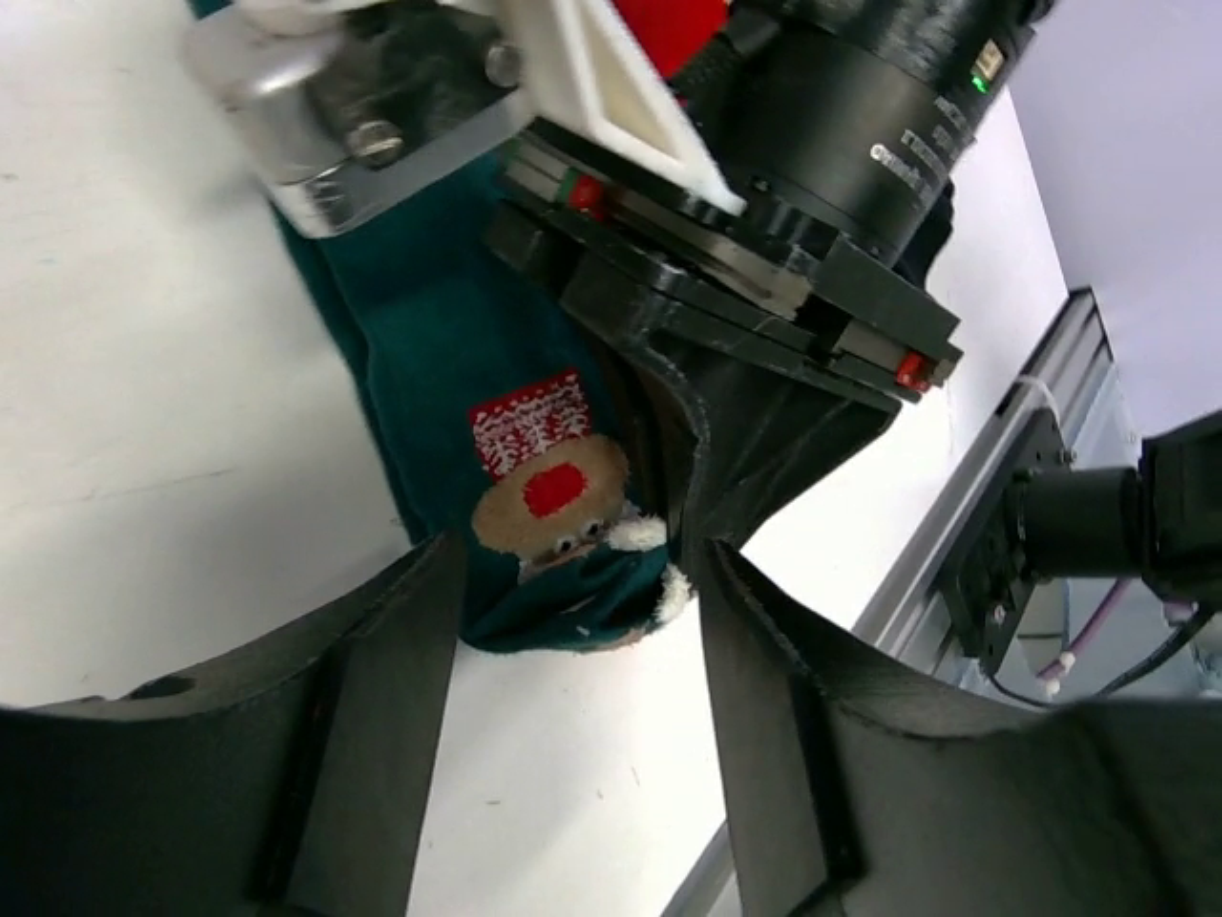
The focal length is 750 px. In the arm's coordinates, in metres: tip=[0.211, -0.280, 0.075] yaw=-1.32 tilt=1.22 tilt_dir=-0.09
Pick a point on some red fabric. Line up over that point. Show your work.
Red fabric: pixel (673, 29)
Where the gripper would land: (421, 566)
Error right in the picture ≈ 0.077 m
Error up in the picture ≈ 0.198 m
Picture right, in the arm's axes = (cos(yaw), sin(yaw)) = (cos(-1.32), sin(-1.32)) = (0.248, -0.969)
Picture up, in the arm's axes = (-sin(yaw), cos(yaw)) = (0.969, 0.248)
Move = error right × picture right + error up × picture up = 0.077 × (0.248, -0.969) + 0.198 × (0.969, 0.248) = (0.211, -0.026) m
New position = tip + move = (0.211, -0.280) + (0.211, -0.026) = (0.422, -0.306) m
Length of the move = √(0.211² + (-0.026)²) = 0.213 m
Already lined up (within 0.02 m)? 0.213 ≥ 0.02, so no
